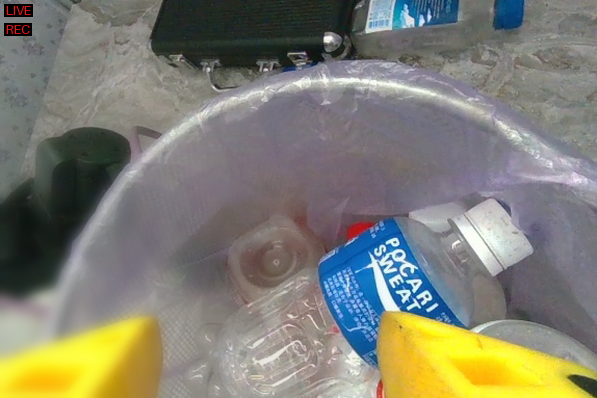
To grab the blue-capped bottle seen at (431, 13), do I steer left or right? Right
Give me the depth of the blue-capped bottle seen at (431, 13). 0.395 m
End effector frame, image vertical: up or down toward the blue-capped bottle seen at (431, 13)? Up
